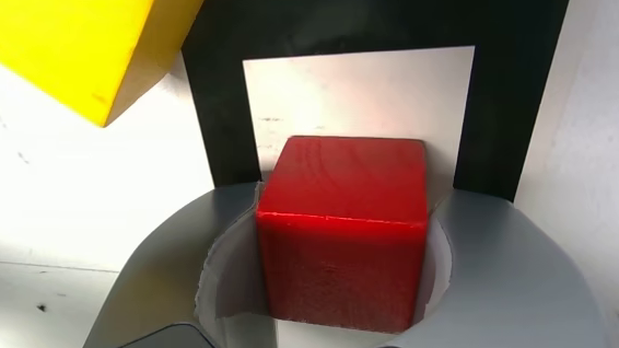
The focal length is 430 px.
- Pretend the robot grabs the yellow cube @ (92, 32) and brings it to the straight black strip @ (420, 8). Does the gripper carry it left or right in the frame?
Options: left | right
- right
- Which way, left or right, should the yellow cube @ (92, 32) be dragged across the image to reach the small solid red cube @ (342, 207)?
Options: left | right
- right
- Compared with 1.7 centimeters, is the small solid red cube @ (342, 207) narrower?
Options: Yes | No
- No
